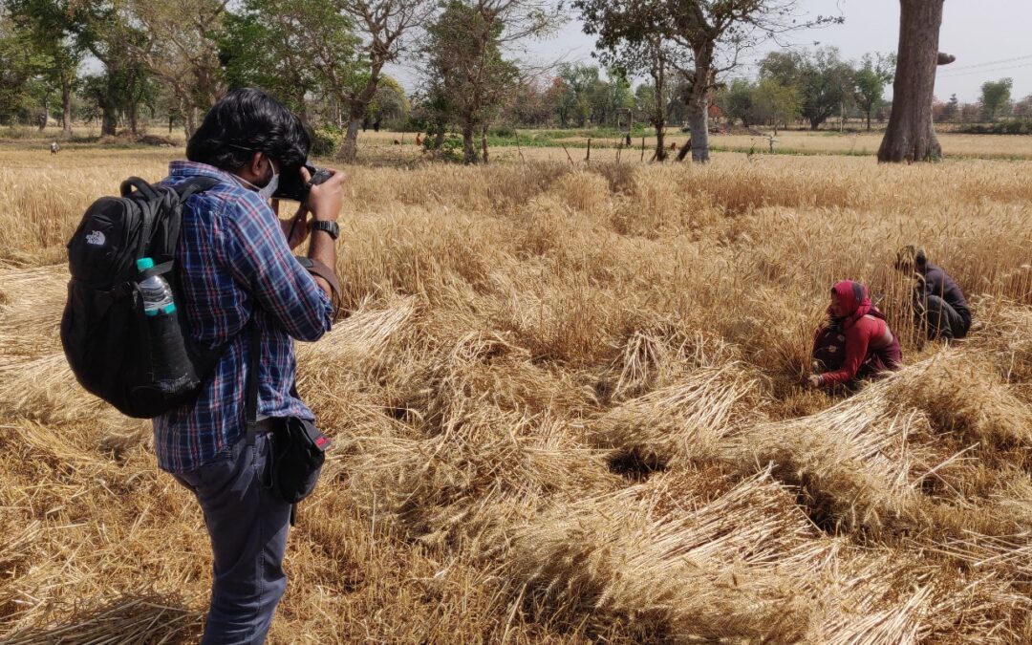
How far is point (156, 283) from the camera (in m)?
1.479
